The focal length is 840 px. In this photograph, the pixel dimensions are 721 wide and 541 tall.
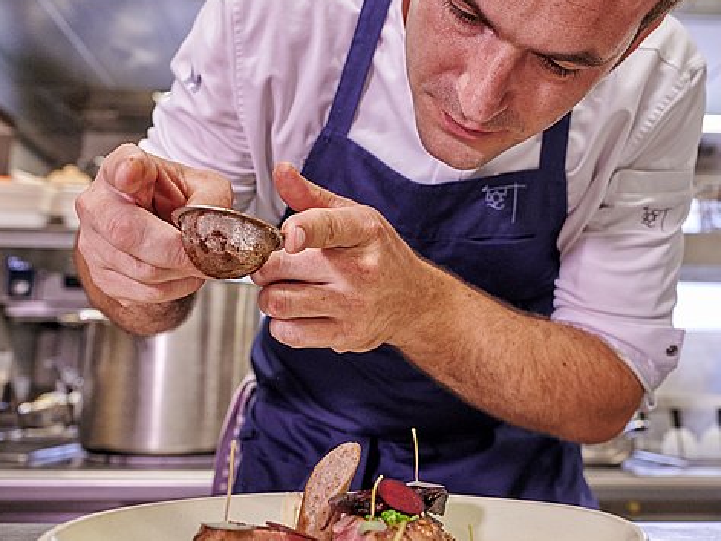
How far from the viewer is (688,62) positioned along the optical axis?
4.57 feet

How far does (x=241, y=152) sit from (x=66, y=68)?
3885 millimetres

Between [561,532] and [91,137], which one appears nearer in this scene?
[561,532]

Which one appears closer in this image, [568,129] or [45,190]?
[568,129]

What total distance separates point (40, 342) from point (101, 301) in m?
4.50

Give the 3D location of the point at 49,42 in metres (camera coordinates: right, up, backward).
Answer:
(-1.67, 1.23, -4.53)

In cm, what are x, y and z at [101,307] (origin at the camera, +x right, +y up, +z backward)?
(-40, -6, -132)

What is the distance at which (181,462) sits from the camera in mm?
2508

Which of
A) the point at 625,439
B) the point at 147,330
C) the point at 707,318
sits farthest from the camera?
the point at 707,318

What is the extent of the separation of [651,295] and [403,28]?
600 millimetres

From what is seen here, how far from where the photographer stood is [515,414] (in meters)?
1.22

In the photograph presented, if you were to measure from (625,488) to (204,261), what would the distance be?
1.90m

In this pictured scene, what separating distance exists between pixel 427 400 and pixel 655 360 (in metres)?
0.38

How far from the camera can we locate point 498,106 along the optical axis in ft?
3.34

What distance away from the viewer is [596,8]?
3.04ft

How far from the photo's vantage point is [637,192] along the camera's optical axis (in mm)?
1408

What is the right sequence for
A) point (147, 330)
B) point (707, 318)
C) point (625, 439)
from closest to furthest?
point (147, 330) < point (625, 439) < point (707, 318)

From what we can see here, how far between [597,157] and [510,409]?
45 centimetres

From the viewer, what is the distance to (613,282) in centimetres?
137

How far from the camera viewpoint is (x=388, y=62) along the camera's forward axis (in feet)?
4.41

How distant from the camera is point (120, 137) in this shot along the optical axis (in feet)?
18.4

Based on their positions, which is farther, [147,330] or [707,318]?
[707,318]

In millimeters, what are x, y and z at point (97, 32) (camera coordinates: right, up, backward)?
(-1371, 1239, -4383)
